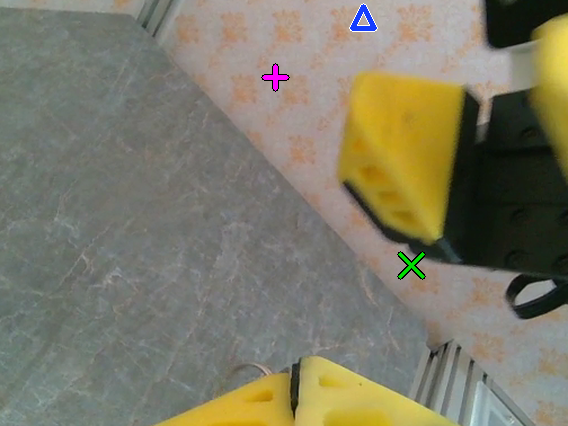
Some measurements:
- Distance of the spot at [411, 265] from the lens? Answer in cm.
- About 69.5 cm.
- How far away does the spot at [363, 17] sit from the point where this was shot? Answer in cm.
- 61.5 cm.
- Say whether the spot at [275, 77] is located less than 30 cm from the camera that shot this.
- No.
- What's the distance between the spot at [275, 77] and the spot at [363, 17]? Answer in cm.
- Close to 16.2 cm.
